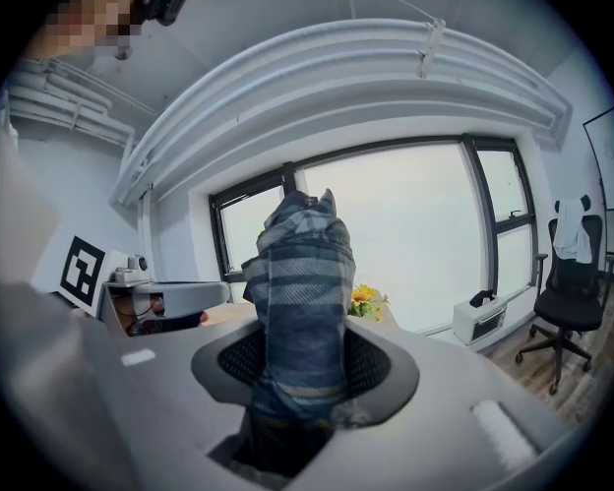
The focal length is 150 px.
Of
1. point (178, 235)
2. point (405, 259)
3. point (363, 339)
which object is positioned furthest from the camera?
point (178, 235)

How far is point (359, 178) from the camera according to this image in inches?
42.42

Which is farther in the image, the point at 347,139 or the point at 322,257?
the point at 347,139

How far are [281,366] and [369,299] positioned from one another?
45.7 cm

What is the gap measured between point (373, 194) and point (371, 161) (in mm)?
272

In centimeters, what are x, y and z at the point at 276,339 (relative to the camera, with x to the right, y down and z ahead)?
(-1.7, 5.3, 7.5)

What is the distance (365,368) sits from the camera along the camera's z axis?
67mm

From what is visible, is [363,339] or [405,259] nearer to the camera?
[363,339]

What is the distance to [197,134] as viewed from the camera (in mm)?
733

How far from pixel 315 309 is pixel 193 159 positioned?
1.61 m

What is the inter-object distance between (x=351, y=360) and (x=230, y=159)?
1331mm

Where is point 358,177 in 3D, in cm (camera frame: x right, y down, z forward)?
(41.0, -53.7, 107.8)

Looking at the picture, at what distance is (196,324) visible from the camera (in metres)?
0.14

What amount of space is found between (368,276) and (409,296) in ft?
1.30

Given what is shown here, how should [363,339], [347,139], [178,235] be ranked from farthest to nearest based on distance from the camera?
[178,235] → [347,139] → [363,339]

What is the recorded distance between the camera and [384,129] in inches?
31.28

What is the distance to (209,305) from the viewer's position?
137 mm

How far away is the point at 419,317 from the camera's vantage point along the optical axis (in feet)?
3.37

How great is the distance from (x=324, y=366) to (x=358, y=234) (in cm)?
113.0

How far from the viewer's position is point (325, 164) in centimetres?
114.1

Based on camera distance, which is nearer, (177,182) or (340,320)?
(340,320)

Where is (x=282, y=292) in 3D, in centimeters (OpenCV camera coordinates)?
(-1.3, 2.5, 7.7)

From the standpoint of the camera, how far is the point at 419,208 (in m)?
0.96
